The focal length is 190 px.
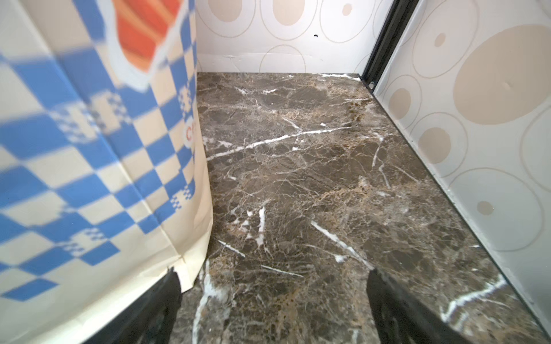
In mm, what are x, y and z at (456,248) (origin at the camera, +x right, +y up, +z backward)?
(191, -78, -204)

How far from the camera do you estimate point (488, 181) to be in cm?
25.7

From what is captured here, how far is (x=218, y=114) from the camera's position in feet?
0.982

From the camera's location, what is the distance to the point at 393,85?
0.408m

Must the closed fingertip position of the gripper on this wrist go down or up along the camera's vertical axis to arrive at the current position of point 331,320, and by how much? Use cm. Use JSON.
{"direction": "down", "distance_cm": 6.5}

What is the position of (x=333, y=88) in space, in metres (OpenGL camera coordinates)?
(0.112, 0.146, -0.371)

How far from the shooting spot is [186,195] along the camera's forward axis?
0.372ft

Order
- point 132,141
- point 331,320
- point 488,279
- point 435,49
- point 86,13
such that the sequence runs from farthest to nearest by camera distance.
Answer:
point 435,49, point 488,279, point 331,320, point 132,141, point 86,13

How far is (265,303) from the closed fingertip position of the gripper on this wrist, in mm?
87

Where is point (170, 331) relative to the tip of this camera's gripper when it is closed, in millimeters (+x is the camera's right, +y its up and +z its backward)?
(-45, -16, 10)

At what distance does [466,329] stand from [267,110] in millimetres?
317

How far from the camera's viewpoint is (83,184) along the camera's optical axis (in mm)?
68

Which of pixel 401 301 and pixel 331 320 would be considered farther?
pixel 331 320

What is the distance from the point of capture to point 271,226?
0.659 ft

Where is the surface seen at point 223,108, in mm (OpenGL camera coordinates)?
(-84, 92, -309)

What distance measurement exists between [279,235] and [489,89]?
1.062 ft

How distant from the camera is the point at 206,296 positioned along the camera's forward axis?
0.161m

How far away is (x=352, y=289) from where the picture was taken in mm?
173

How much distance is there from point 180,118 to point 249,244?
13.6 centimetres

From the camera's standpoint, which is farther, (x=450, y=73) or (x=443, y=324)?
(x=450, y=73)

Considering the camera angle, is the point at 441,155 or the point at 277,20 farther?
the point at 277,20

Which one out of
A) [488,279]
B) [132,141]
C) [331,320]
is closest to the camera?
[132,141]

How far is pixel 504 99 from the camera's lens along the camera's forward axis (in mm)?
239

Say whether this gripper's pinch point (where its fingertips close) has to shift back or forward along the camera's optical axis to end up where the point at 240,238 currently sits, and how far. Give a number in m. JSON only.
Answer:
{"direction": "forward", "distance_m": 0.097}

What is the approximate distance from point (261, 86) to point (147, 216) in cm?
31.1

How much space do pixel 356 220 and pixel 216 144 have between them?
196 mm

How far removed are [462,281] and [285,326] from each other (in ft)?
0.575
